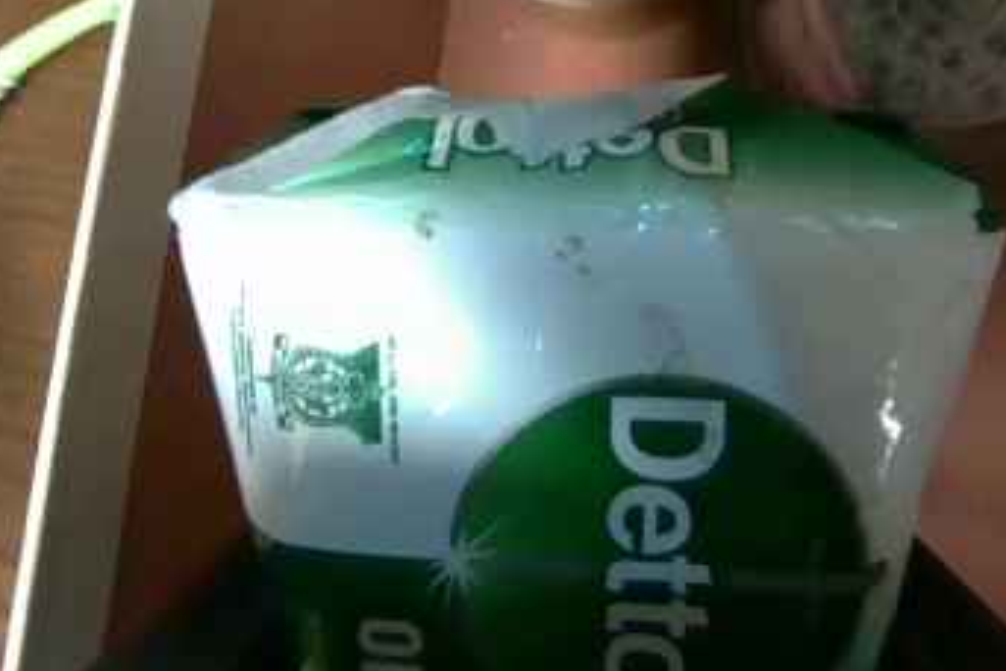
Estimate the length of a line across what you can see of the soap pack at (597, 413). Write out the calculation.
Real size ≈ 4.9 cm
Edges: (222, 413), (945, 413)
Size in the image = 945 − 222 = 723 px
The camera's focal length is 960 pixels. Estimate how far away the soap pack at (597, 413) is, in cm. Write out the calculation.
Distance from the camera = focal length × real size / size in the image = 960 × 4.9 / 723 = 6.5 cm
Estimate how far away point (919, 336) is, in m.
0.06
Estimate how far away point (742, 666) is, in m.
0.07
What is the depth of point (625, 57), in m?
0.18
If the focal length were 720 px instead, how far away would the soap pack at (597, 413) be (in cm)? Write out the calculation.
Distance from the camera = focal length × real size / size in the image = 720 × 4.9 / 723 = 4.9 cm
